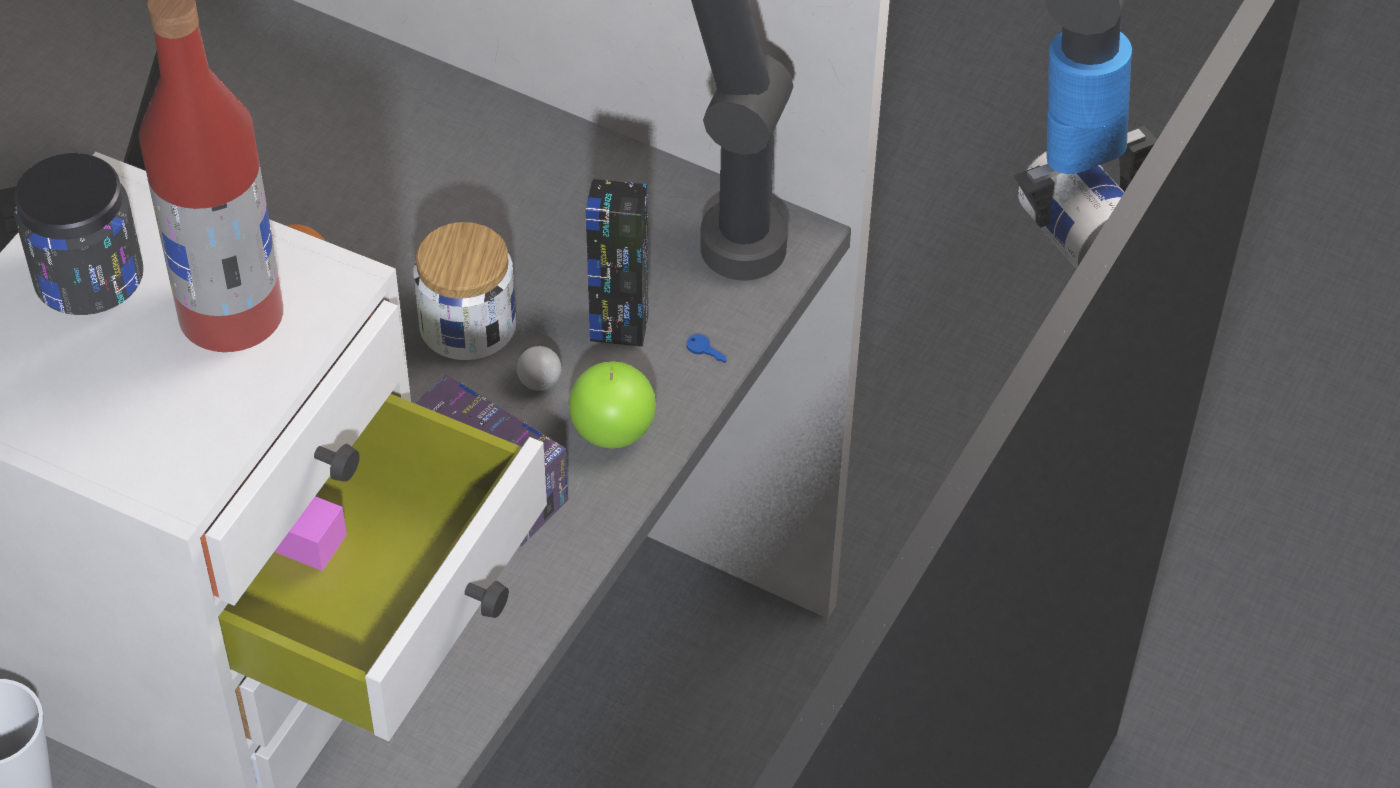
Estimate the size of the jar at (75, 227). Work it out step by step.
Physical size ≈ 11.5 cm
Endpoints: (58, 155), (97, 312)
Apparent size = √((97 - 58)² + (312 - 155)²) = 162 px
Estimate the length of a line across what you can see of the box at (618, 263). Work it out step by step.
Physical size ≈ 5.3 cm
Endpoints: (587, 263), (647, 263)
Apparent size = 647 - 587 = 60 px
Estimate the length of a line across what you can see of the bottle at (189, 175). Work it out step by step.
Physical size ≈ 7.4 cm
Endpoints: (148, 183), (259, 164)
Apparent size = √((259 - 148)² + (183 - 164)²) = 113 px
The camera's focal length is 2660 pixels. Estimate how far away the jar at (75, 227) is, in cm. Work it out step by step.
Depth = focal length · physical size / apparent size = 2660 · 11.5 / 162 = 188.8 cm
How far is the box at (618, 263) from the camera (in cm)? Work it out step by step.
Depth = focal length · physical size / apparent size = 2660 · 5.3 / 60 = 235.0 cm
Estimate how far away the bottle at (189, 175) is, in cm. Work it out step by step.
Depth = focal length · physical size / apparent size = 2660 · 7.4 / 113 = 174.2 cm
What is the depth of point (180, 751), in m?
2.056
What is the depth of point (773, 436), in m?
2.824
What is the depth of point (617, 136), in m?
2.593
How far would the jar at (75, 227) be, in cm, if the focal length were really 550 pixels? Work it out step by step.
Depth = focal length · physical size / apparent size = 550 · 11.5 / 162 = 39.0 cm
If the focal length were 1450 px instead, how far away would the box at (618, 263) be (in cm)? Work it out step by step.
Depth = focal length · physical size / apparent size = 1450 · 5.3 / 60 = 128.1 cm
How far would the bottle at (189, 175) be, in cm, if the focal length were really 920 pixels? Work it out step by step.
Depth = focal length · physical size / apparent size = 920 · 7.4 / 113 = 60.2 cm
